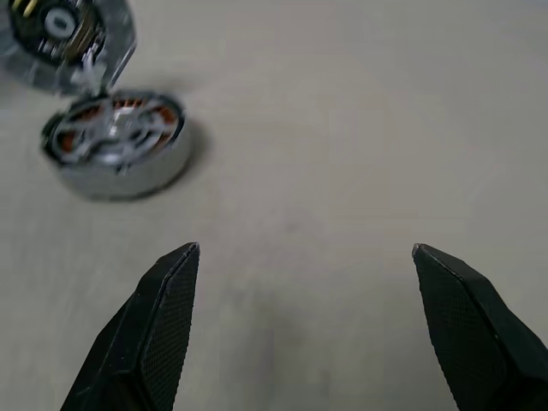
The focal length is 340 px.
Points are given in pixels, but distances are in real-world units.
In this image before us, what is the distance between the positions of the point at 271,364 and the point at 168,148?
0.448 ft

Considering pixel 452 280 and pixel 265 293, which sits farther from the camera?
pixel 265 293

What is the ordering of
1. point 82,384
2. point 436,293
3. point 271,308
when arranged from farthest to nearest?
point 271,308 → point 436,293 → point 82,384

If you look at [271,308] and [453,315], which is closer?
[453,315]

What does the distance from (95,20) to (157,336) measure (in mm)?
223

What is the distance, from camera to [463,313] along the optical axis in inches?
2.96

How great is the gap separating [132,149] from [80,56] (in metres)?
0.074

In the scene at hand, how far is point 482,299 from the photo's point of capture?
0.072m

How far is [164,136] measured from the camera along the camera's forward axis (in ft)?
0.707

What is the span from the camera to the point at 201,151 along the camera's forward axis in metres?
0.241

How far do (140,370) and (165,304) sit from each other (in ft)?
0.052

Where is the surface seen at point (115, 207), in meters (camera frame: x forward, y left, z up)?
(0.213, 0.096, -0.003)

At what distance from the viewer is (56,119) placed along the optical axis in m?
0.223

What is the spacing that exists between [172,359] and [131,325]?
1.5cm

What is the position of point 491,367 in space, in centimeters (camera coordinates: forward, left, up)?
(6.5, -4.4, -3.2)

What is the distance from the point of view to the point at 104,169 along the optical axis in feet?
0.655

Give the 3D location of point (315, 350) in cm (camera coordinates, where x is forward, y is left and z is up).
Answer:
(14.8, -2.0, -6.4)

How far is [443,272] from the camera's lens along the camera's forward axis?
85 millimetres

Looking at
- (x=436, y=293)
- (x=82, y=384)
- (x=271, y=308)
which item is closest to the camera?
(x=82, y=384)

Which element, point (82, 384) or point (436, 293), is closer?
point (82, 384)

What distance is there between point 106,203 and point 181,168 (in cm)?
5.2

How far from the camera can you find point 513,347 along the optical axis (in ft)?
0.206

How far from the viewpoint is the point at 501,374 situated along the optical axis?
6.3 centimetres
